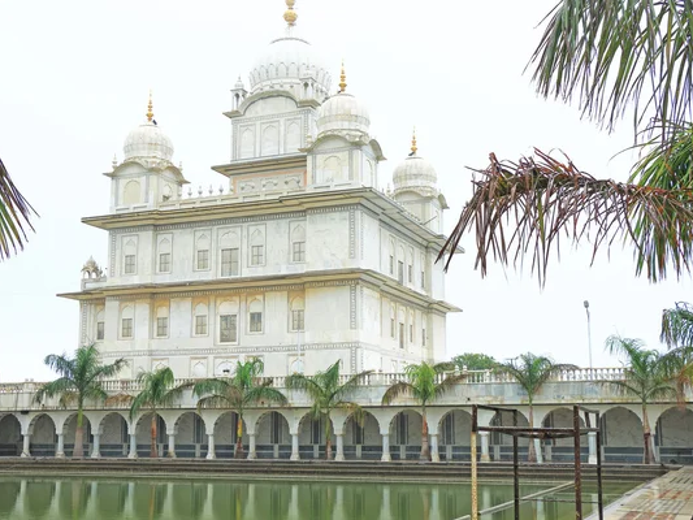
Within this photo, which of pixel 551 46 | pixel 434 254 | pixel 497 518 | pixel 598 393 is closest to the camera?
pixel 551 46

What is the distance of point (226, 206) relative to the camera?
1518 inches

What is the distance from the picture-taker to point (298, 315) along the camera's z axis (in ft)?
122

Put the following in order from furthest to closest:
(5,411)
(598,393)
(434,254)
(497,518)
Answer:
(434,254)
(5,411)
(598,393)
(497,518)

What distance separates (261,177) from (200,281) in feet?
18.6

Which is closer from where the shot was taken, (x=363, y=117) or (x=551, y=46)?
(x=551, y=46)

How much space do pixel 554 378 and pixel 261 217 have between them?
1458 centimetres

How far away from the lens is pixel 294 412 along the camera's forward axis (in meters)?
32.8

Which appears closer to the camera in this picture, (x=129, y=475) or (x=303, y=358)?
(x=129, y=475)

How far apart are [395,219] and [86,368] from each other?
558 inches

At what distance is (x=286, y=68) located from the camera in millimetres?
42640

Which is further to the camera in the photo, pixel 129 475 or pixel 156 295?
pixel 156 295

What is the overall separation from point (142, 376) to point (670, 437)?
18505 millimetres

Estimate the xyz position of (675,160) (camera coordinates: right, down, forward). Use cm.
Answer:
(246, -74, 705)

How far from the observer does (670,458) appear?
29517 millimetres

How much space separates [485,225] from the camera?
191 inches

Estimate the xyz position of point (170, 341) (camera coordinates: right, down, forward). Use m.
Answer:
(-7.30, 3.38, 39.08)

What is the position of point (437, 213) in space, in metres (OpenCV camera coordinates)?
(4.37, -2.22, 45.18)

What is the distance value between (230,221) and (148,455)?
1006 cm

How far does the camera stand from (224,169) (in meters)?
41.7

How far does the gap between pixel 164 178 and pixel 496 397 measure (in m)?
18.5

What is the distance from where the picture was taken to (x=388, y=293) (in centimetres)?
3939

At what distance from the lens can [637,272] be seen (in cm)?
567
